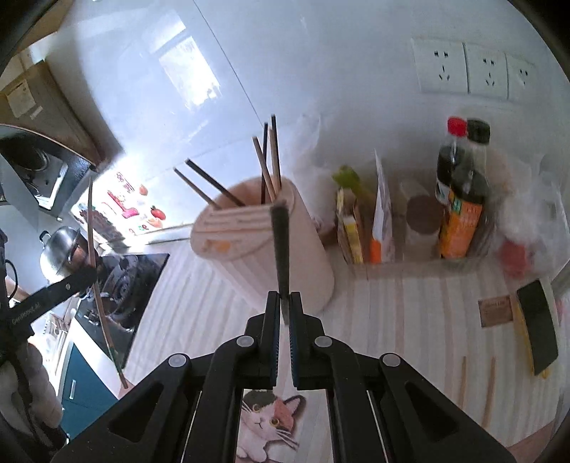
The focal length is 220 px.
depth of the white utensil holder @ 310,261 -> 31.2 cm
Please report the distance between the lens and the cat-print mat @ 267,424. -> 27.3 cm
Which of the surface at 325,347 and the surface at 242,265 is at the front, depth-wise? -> the surface at 325,347
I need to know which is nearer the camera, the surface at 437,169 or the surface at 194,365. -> the surface at 194,365
